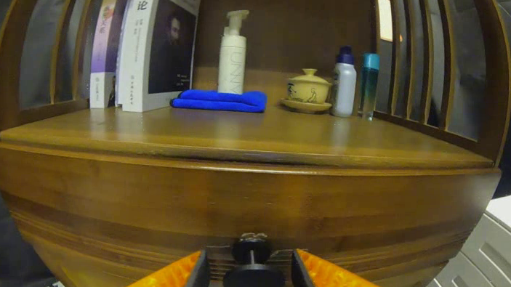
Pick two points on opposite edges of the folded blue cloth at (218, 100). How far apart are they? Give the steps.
Physical size ≈ 13.9 cm
Edges: (172, 100), (267, 102)
Apparent size = √((267 − 172)² + (102 − 100)²) = 95 px
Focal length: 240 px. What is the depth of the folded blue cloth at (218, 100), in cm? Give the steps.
Distance = focal length × physical size ÷ apparent size = 240 × 13.9 ÷ 95 = 35.1 cm
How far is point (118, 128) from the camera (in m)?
0.182
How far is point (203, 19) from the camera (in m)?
0.417
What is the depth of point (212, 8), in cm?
40.8
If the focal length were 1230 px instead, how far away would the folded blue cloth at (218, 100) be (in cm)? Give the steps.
Distance = focal length × physical size ÷ apparent size = 1230 × 13.9 ÷ 95 = 180.0 cm
